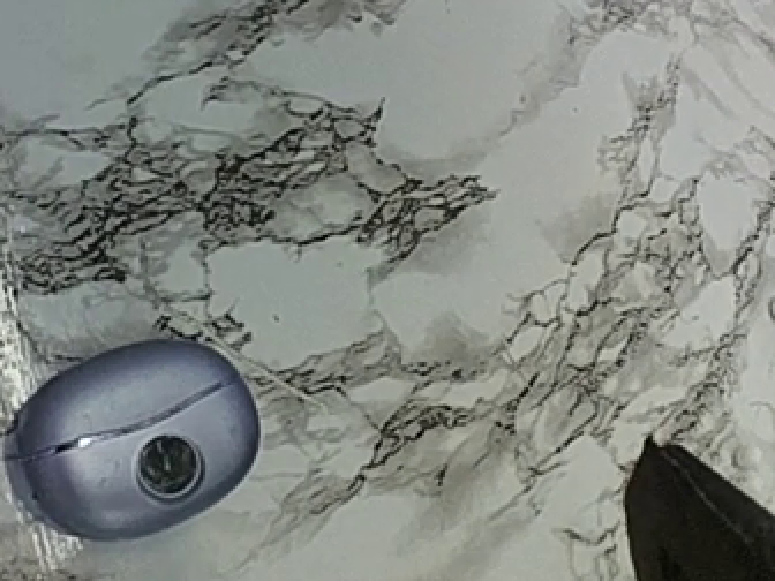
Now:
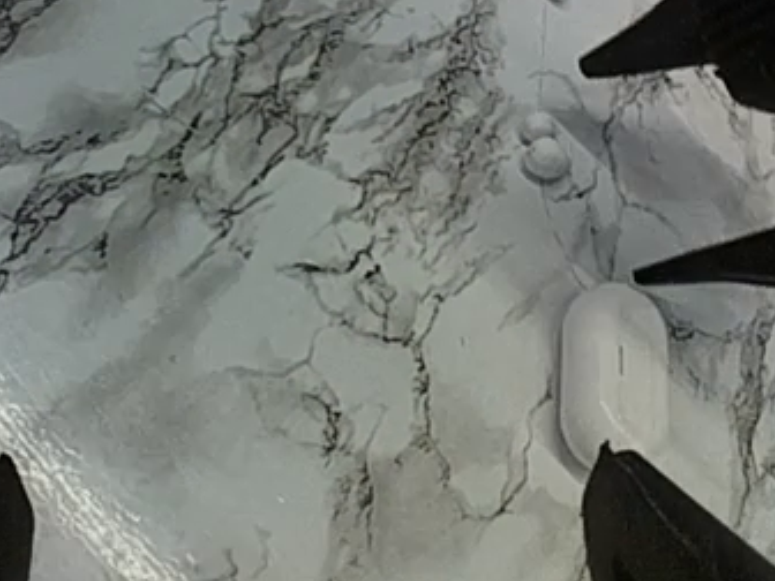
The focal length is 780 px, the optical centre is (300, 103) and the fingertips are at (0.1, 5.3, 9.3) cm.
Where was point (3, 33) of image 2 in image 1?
[406, 237]
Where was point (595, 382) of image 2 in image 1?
out of view
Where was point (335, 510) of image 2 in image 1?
out of view
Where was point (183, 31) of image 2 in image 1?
[541, 287]
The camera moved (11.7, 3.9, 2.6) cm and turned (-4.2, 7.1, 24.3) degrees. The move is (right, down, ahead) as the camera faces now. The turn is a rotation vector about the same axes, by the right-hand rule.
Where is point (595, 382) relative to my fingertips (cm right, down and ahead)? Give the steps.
Match in image 1: out of view, so can't triangulate
Estimated depth ≈ 22.2 cm
Right of the camera ≈ 9.3 cm
Down from the camera ≈ 8.8 cm
From the fingertips = (right, down, depth) - fingertips = (9.3, 8.8, 22.2) - (0.1, 5.3, 9.3) = (9.2, 3.5, 12.9) cm
Would the fingertips close on that exact spot? no
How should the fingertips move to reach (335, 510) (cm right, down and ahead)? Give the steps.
Match in image 1: out of view, so can't triangulate
Estimated depth ≈ 19.4 cm
Right of the camera ≈ 1.0 cm
Down from the camera ≈ 11.2 cm
From the fingertips = (right, down, depth) - fingertips = (1.0, 11.2, 19.4) - (0.1, 5.3, 9.3) = (0.9, 5.9, 10.1) cm
Would the fingertips close on that exact spot? no
